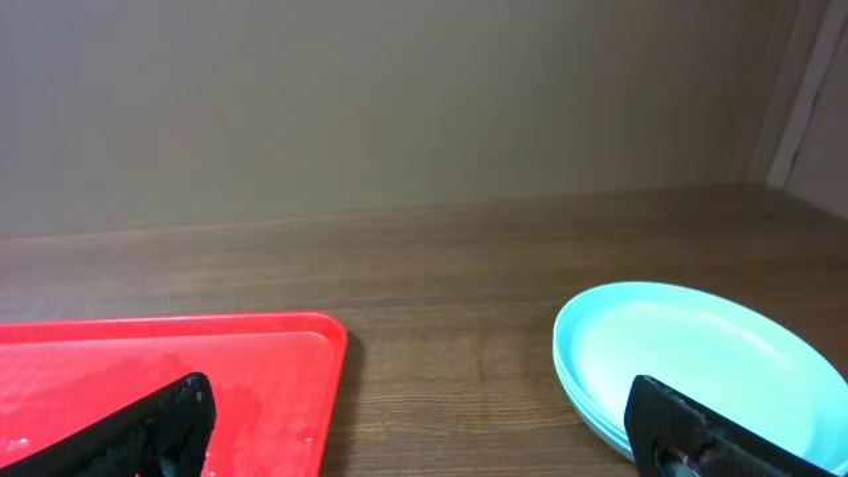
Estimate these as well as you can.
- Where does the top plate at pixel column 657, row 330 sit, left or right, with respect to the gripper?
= right
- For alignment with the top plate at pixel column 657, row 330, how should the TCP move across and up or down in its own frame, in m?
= right by 0.197, down by 0.148
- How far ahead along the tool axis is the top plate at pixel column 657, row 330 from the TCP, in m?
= 0.221
